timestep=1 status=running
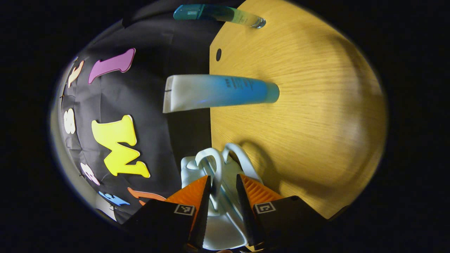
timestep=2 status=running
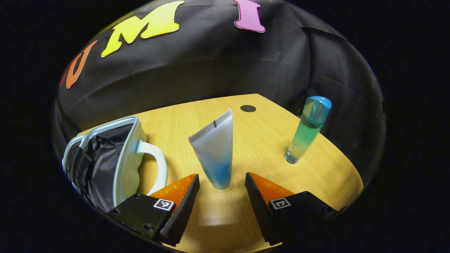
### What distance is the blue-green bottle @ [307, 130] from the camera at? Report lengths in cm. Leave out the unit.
12.5

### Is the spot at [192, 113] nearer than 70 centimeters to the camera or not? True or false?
True

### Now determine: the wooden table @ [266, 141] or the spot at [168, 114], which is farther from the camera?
spot at [168, 114]

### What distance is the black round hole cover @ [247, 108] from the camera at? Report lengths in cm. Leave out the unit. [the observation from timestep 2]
35.1

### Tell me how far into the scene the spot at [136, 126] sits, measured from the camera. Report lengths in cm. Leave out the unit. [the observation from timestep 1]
35.5

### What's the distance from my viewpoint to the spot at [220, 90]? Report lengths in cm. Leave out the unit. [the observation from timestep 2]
42.5

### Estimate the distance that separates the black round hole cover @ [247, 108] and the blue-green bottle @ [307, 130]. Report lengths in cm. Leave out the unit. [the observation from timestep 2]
24.1

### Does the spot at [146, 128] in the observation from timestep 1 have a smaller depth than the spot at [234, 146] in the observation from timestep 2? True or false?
False

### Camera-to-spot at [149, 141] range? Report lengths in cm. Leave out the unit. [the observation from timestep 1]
38.5

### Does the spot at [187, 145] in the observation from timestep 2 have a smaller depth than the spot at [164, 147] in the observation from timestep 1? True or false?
True

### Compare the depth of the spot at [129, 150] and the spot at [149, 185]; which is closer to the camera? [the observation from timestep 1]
spot at [129, 150]

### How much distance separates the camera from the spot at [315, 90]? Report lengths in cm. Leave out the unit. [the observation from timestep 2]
44.5

